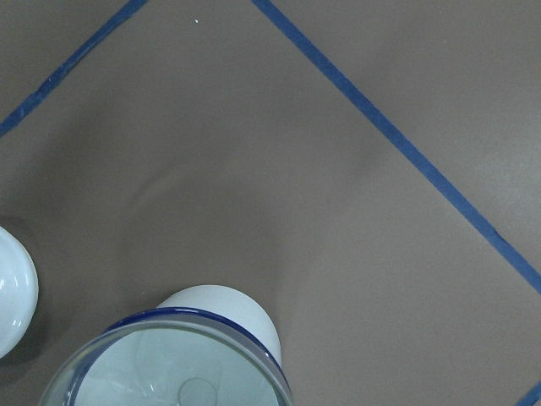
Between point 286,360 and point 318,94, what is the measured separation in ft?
0.611

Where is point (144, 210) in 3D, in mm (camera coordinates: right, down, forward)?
(-89, 4, 275)

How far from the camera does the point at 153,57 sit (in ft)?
0.910

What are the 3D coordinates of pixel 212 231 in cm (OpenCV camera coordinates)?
(-4.0, 1.9, 27.4)

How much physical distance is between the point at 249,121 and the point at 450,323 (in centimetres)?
19.7

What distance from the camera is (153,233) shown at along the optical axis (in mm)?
275

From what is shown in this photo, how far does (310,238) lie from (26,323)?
204mm

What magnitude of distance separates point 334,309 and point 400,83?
16.3cm

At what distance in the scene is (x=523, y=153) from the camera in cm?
26.9

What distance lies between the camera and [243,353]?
0.577 feet

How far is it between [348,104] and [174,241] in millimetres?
155

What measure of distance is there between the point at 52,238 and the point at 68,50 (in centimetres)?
13.4

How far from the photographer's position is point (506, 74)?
0.889 feet

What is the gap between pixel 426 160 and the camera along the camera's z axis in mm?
271

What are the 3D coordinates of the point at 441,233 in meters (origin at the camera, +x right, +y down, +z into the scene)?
(0.118, 0.019, 0.270)

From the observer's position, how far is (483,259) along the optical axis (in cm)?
26.9

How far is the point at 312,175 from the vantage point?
0.896 ft

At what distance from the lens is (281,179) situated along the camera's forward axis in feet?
0.897
